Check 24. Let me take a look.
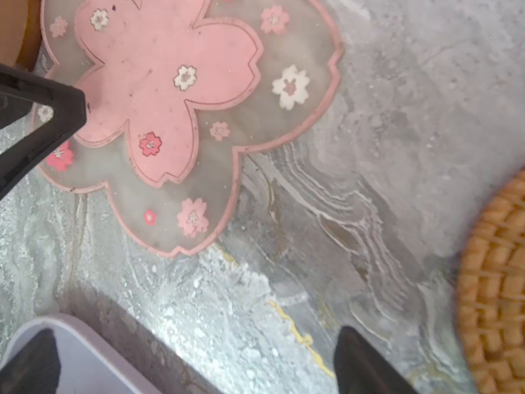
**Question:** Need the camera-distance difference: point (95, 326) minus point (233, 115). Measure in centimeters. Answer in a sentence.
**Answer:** That's about 2.3cm.

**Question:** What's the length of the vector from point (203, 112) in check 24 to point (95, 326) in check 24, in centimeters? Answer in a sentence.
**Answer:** The distance is about 11.0cm.

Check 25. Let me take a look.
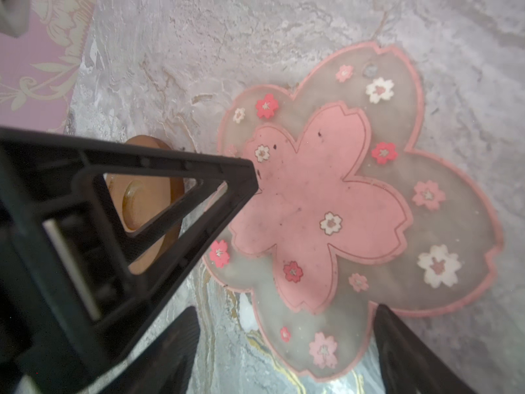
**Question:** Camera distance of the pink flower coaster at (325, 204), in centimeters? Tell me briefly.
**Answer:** 11.1cm from the camera.

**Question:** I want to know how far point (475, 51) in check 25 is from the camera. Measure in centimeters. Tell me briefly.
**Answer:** About 7.9cm from the camera.

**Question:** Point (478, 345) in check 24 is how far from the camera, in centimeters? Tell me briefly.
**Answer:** 12.6cm from the camera.

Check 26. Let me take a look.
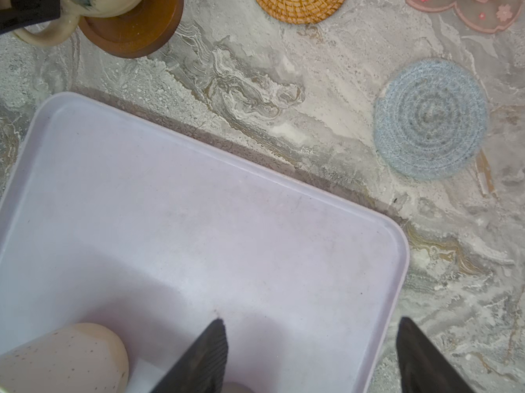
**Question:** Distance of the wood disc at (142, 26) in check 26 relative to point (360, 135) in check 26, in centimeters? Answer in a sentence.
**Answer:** The distance is about 24.0cm.

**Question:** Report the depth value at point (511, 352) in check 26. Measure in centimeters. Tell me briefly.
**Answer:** About 21.1cm from the camera.

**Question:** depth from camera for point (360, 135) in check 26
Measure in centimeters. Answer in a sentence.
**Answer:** I'd estimate 24.3cm.

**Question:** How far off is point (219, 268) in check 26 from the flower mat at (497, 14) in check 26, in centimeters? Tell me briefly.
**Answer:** Close to 35.4cm.

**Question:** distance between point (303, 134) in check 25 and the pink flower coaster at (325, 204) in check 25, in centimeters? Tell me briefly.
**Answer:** Best guess: 3.8cm.

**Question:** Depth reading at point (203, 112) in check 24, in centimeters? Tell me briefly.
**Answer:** Roughly 14.4cm from the viewpoint.

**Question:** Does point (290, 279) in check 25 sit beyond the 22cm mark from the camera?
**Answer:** nope

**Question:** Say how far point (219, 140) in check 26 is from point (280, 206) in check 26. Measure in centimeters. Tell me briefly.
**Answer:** Roughly 8.7cm.

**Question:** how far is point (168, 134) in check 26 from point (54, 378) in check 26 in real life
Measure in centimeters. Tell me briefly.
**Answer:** About 19.2cm apart.

